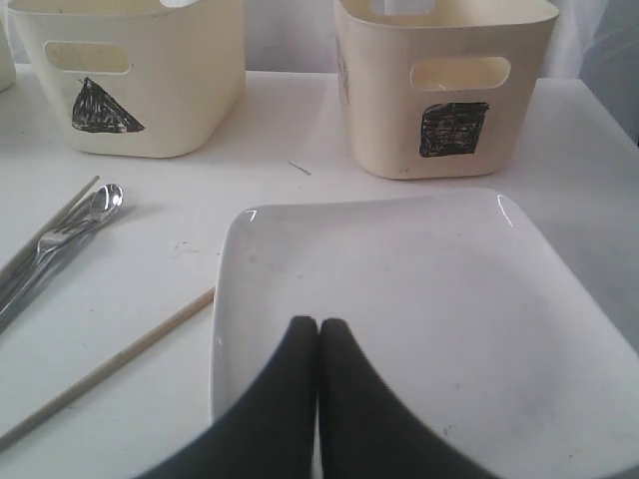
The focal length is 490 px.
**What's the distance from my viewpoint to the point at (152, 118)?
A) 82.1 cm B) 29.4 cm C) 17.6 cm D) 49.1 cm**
D

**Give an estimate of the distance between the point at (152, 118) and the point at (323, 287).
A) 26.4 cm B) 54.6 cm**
A

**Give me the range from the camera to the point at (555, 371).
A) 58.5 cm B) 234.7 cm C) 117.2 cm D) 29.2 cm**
D

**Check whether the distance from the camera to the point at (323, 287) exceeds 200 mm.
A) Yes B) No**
A

